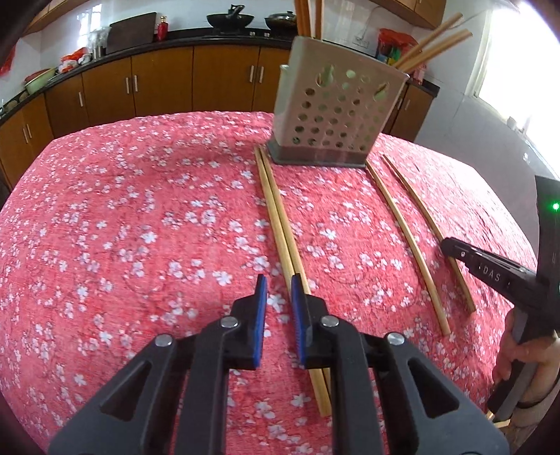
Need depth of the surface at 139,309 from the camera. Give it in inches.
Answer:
The camera is 4.4 in from the surface at 139,309.
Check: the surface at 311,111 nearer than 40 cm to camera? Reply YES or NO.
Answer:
YES
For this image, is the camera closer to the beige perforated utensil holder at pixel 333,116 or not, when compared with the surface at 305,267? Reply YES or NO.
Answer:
NO
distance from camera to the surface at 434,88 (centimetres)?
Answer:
About 124.4 cm.
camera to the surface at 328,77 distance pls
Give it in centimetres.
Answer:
I'd say 16.3 cm.
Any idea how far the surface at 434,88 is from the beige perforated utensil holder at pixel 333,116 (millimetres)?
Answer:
I get 2052 mm.
